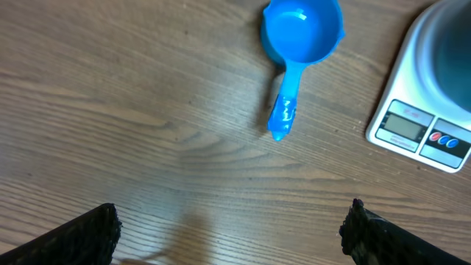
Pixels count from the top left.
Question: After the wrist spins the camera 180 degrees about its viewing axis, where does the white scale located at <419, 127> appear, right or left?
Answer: left

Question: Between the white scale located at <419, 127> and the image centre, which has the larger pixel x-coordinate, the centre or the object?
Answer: the object

